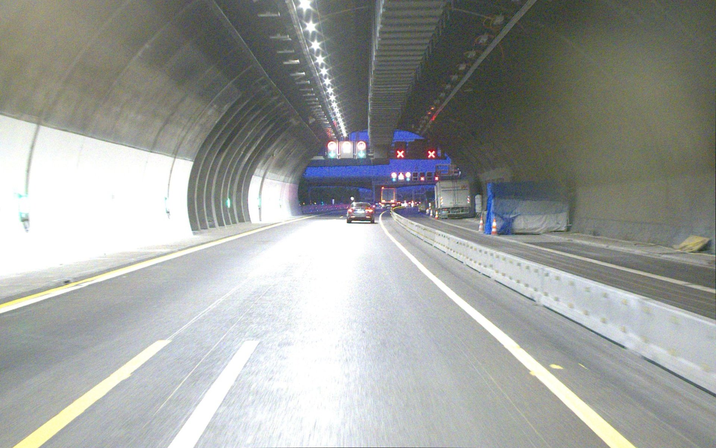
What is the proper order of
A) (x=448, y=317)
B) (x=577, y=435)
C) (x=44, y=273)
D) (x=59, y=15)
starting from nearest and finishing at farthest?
(x=577, y=435), (x=448, y=317), (x=59, y=15), (x=44, y=273)

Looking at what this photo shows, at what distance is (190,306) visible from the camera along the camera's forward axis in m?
18.4

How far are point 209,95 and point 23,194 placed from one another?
60.3 feet

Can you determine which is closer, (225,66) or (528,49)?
(225,66)

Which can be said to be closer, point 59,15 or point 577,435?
point 577,435

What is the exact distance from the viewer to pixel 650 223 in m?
44.7

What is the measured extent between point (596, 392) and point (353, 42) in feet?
140

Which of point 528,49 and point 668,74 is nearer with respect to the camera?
point 668,74

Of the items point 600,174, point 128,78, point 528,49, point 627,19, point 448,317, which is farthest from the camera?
point 600,174

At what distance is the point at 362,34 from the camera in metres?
50.1

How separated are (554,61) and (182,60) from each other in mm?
17064

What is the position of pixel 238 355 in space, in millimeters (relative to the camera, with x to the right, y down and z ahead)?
(-1142, 1315, 12476)

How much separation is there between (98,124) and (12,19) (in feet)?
33.4

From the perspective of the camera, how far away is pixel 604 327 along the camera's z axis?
47.7ft

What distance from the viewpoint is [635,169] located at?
4747 cm

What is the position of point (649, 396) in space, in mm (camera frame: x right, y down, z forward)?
(2260, 1350, 9827)

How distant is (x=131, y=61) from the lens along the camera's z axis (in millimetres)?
29939

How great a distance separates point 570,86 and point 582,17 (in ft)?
36.9

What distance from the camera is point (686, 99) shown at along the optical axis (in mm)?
36838

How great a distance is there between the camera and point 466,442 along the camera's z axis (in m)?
8.20

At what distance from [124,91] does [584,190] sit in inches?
1287

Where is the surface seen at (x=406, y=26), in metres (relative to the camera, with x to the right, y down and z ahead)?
(1.43, -5.38, 35.92)

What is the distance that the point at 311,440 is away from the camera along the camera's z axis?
8.17 meters
